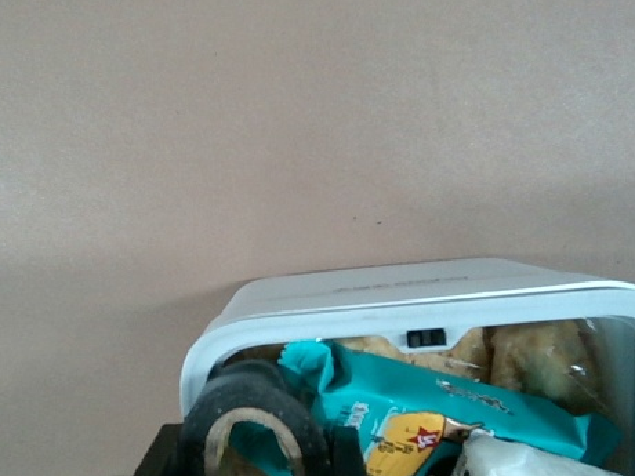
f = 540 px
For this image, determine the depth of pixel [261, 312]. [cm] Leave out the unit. 15.8
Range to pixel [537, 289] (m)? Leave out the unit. 0.151
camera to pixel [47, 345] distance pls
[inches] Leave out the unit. 10.5
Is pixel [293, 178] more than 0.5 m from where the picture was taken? no
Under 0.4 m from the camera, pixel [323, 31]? yes
